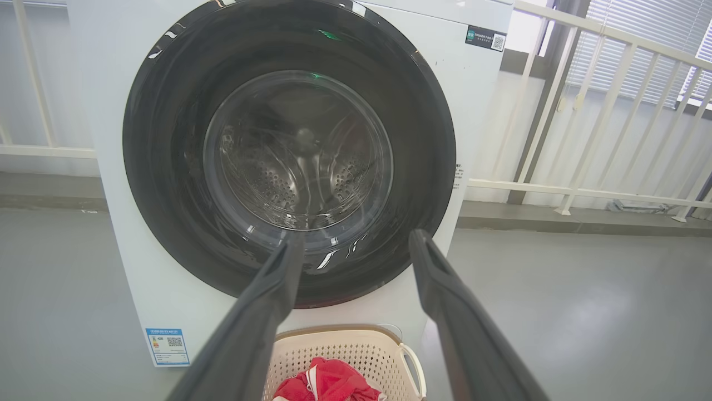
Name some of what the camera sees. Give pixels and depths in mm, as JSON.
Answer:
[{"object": "basket", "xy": [344, 345], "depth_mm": 558}, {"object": "door", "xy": [289, 150], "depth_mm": 468}]

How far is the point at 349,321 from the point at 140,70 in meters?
0.541

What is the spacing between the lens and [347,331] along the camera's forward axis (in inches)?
21.79

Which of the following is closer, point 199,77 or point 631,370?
point 199,77

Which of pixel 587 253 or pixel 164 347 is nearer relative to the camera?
pixel 164 347

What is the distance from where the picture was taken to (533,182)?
1.607 metres

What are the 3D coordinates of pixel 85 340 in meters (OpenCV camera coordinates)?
(-0.627, 0.339, 0.586)

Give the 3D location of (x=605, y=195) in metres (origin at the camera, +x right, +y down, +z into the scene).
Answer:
(1.552, 0.008, 1.629)

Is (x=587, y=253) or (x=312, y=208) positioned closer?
(x=312, y=208)

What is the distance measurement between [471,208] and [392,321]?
113.7 cm

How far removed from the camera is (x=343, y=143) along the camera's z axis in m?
0.460

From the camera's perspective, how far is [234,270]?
1.452 feet

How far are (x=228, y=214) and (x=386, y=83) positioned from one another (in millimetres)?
327

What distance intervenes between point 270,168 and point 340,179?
126 mm

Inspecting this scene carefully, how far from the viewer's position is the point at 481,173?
1511 millimetres

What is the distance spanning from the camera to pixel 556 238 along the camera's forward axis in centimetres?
140.9

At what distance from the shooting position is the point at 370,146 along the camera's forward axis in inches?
17.57

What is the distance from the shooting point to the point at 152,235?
0.427 metres
